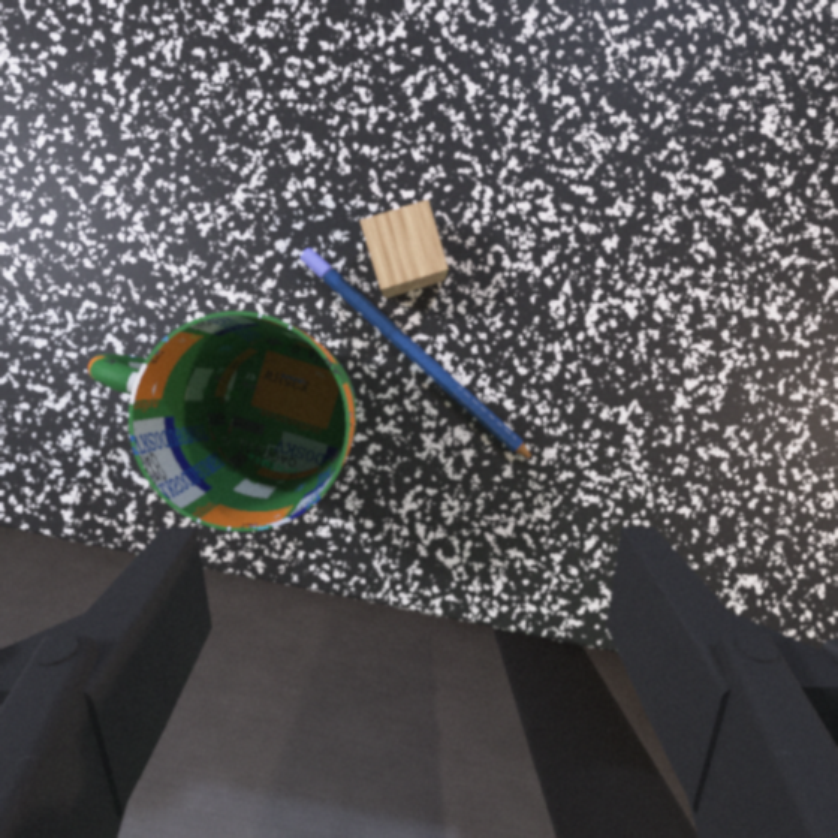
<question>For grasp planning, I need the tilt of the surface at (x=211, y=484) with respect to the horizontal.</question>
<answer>about 86 degrees</answer>
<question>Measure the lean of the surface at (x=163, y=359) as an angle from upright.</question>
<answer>about 2 degrees</answer>
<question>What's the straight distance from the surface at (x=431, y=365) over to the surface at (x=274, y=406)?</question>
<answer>about 76 mm</answer>
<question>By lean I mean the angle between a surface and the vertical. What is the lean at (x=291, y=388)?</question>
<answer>about 90 degrees</answer>
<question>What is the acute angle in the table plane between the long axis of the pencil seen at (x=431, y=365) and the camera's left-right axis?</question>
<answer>about 42 degrees</answer>
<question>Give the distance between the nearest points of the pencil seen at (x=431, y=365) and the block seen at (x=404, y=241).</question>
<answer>about 6 mm</answer>
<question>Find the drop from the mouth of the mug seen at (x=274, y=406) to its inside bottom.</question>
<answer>about 75 mm</answer>
